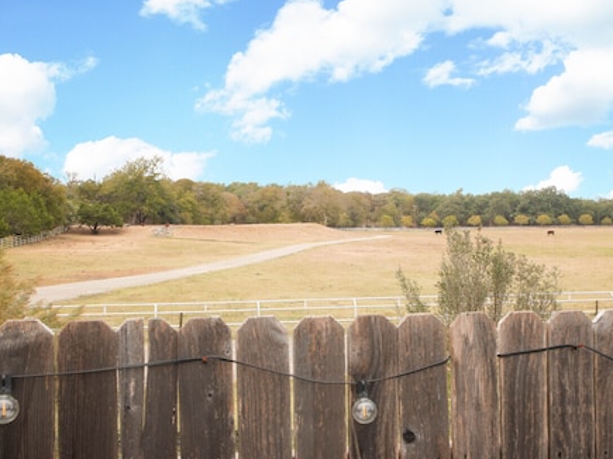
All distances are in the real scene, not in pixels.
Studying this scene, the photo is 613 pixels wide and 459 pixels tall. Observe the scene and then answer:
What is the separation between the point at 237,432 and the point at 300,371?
0.35 metres

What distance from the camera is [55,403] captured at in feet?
7.16

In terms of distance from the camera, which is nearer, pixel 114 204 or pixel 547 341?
pixel 547 341

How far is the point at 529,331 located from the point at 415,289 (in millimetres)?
9903

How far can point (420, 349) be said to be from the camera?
7.22 ft

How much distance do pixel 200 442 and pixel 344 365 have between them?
2.10ft

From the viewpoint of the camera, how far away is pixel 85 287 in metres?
28.5

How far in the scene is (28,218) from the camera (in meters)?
52.2

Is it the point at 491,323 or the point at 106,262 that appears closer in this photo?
the point at 491,323

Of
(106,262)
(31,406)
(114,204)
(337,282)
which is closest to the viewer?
(31,406)

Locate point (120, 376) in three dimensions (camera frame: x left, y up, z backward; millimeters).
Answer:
(722, -575, -2175)

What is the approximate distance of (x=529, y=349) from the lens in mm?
2247

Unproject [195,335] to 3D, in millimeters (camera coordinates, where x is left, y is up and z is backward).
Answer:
(439, -424, -2199)

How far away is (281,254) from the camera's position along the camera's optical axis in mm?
48249

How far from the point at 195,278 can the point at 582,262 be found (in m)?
28.9

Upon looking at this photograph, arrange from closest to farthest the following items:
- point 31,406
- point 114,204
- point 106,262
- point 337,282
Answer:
point 31,406, point 337,282, point 106,262, point 114,204

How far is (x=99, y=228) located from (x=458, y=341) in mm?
69439

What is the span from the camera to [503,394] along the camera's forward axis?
2.23m

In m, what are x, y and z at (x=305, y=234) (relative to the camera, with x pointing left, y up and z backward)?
(0.11, -0.65, -69.32)

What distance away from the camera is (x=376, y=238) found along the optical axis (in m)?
67.3

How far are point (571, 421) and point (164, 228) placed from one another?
6541 centimetres

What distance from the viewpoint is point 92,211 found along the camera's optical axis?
63889 mm
